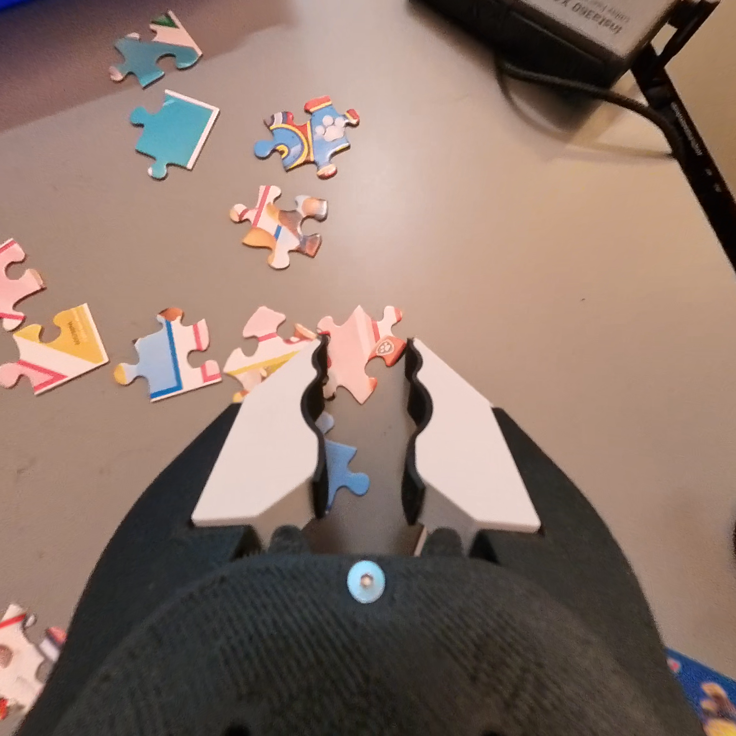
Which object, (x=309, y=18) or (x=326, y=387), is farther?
(x=309, y=18)

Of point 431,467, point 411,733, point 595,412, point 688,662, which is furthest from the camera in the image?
point 595,412

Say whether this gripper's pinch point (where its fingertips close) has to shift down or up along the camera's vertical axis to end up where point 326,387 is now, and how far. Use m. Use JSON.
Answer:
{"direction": "down", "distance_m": 0.024}

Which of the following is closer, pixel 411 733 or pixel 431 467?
pixel 411 733

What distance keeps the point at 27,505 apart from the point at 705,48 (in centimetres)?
43.2

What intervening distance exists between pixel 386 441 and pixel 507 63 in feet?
0.70

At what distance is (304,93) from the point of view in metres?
0.17

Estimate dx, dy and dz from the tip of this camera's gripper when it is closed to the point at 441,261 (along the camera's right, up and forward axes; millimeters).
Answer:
(39, 41, 9)

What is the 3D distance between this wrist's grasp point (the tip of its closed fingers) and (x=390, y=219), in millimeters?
67

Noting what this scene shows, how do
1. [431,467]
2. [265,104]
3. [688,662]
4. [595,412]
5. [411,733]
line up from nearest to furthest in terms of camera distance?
[411,733]
[431,467]
[688,662]
[595,412]
[265,104]

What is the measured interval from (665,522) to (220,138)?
0.981ft

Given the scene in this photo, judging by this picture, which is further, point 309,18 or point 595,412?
point 309,18

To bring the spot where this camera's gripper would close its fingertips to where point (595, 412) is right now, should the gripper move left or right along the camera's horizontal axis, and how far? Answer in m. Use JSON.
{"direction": "right", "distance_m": 0.112}

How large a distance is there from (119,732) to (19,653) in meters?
0.18

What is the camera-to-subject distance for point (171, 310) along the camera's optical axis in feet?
0.52

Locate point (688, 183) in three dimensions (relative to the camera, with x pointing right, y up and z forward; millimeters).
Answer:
(173, 99, 166)

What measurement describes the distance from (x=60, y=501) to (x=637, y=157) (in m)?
0.34

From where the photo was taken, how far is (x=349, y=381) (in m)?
0.15

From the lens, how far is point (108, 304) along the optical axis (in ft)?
0.52

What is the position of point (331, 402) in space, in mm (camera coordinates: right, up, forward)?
(-18, -17, 153)

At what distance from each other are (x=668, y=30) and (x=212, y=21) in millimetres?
262

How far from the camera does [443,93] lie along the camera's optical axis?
174 millimetres

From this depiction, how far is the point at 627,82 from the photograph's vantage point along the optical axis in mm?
173

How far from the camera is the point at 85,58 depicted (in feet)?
0.58

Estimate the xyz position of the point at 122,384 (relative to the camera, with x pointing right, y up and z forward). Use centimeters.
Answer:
(-12.2, -0.8, 15.3)

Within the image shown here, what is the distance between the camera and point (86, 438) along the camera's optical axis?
0.15 metres

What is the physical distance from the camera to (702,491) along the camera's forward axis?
0.483 ft
